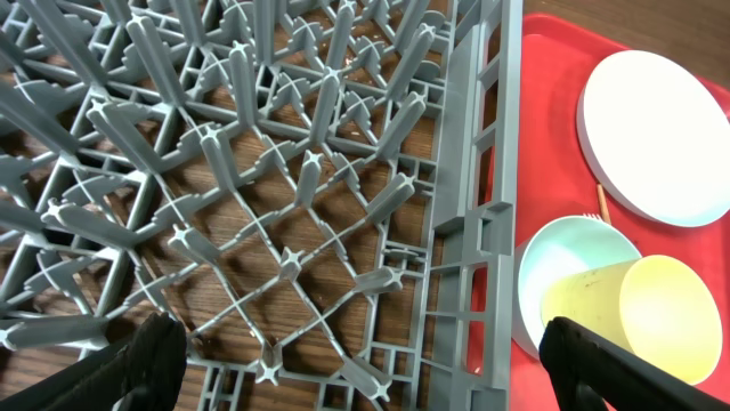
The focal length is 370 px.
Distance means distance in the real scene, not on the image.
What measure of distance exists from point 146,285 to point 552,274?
29.7cm

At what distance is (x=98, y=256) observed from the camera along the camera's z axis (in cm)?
22.6

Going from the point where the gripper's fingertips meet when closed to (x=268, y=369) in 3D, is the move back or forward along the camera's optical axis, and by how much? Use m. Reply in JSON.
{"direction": "forward", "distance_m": 0.065}

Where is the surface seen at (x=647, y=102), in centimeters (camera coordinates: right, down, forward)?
(29.3, -10.9, 38.0)

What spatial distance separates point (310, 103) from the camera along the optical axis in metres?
0.290

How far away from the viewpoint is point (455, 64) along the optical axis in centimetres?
30.6

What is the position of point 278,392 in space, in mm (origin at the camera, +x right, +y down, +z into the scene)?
(-57, 122, 243)

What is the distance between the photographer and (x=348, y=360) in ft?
0.746

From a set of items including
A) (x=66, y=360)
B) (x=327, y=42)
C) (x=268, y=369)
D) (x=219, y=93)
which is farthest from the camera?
(x=327, y=42)

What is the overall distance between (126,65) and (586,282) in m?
0.348

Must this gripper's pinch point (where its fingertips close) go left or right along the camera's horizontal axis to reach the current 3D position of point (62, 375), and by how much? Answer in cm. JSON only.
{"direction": "left", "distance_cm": 5.2}

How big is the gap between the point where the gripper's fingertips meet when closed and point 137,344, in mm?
51

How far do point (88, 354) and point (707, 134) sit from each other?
56.8 centimetres

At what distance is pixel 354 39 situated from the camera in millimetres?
320

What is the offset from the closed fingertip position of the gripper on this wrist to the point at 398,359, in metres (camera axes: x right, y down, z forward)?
(0.024, 0.072, 0.162)

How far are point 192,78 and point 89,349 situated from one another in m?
0.191

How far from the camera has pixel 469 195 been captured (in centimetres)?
24.2

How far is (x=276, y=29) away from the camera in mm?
307

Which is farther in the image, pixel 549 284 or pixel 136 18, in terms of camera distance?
pixel 549 284

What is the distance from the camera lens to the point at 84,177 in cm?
23.4

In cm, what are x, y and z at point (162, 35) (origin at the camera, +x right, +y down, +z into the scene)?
(-14.9, -12.6, 27.0)

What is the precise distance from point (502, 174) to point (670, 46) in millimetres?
391

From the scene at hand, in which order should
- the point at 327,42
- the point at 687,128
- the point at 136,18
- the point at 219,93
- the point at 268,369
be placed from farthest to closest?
1. the point at 687,128
2. the point at 327,42
3. the point at 219,93
4. the point at 136,18
5. the point at 268,369

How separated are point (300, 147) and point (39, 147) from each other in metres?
0.175

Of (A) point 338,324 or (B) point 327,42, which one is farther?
(B) point 327,42

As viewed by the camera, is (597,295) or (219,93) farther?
(219,93)

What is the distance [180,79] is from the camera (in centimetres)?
26.4
